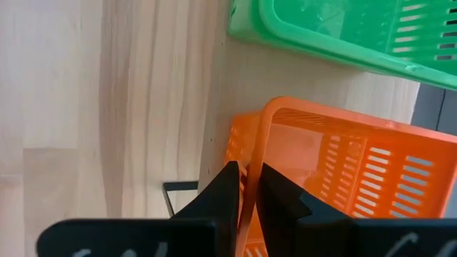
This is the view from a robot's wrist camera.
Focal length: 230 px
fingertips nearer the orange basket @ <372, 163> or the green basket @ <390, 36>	the orange basket
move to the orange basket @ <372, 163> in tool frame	right by 9.3 cm, down by 2.6 cm and forward by 5.1 cm
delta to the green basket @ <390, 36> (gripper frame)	right by 10.7 cm, up by 6.0 cm and forward by 8.5 cm
